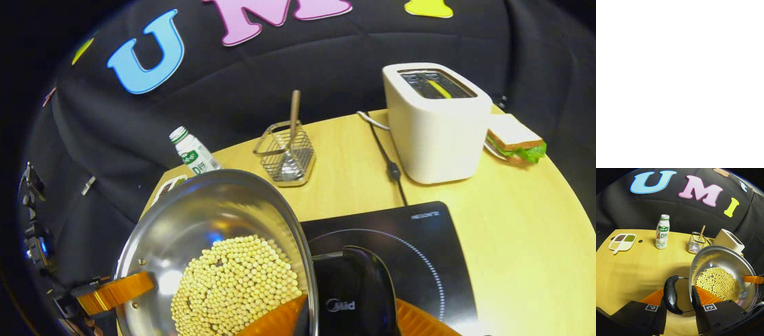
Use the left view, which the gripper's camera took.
Input: Checking: how far is the pot seen at column 212, row 223 from my camera right now?
Output: 277 millimeters
Input: Checking: how far is the black induction cooktop seen at column 423, row 257 from my camera right now?
Output: 191 millimeters
Input: Checking: how far is the white toaster seen at column 438, row 120 from my camera right now?
Output: 225 millimeters
Input: Checking: how far is the soybeans seen at column 231, row 288 from my camera right now?
Output: 209 millimeters
Input: Checking: how far is the point at column 263, row 283 from my camera right now?
Output: 198 millimeters
Input: Checking: how far is the sandwich seen at column 515, row 141 from my camera right now?
Output: 238 millimeters
Input: Compute the norm of the vector from the soybeans seen at column 231, row 288 to the white toaster seen at column 438, row 120.
Output: 337 millimeters
